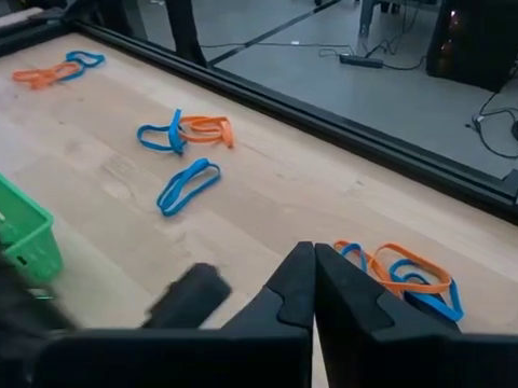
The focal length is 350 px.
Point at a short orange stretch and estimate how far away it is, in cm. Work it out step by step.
Location: (412, 286)
Opposite edges: (364, 252), (441, 292)
Apparent size = sqrt((441 - 364)**2 + (292 - 252)**2) = 87 px
Actual size ~ 6.8 cm
Depth = focal length * actual size / apparent size = 350 * 6.8 / 87 = 27.4 cm
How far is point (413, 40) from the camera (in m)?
2.494
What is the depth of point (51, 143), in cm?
41.5
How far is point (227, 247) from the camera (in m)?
0.310
